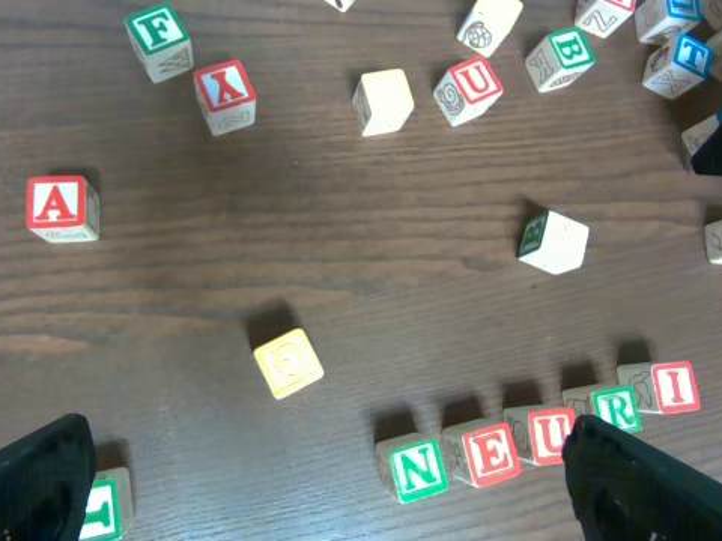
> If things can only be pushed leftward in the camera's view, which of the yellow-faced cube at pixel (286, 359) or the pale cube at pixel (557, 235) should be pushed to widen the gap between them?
The yellow-faced cube
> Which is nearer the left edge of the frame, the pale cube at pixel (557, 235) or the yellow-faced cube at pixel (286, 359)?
The yellow-faced cube
